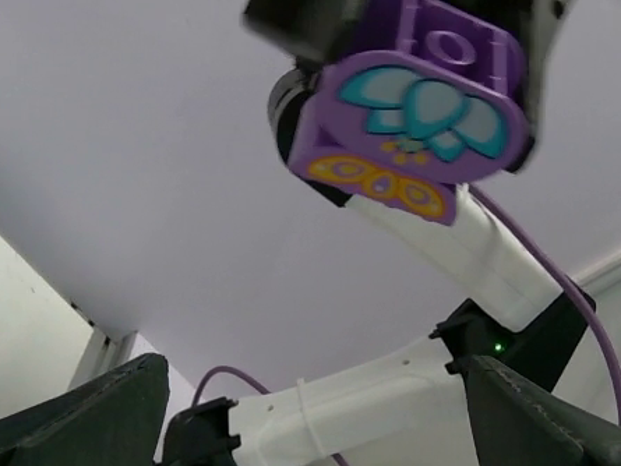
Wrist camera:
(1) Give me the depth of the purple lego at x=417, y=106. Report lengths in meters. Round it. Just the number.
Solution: 0.16
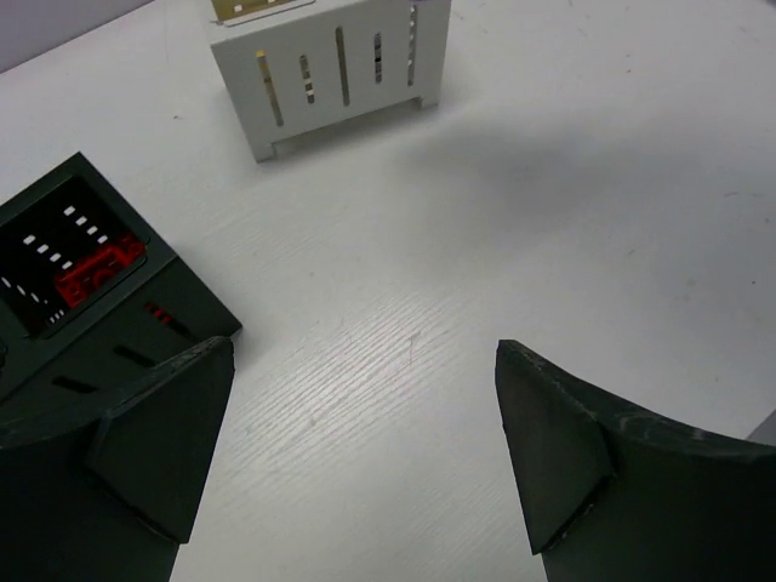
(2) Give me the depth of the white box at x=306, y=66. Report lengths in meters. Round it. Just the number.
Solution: 0.38
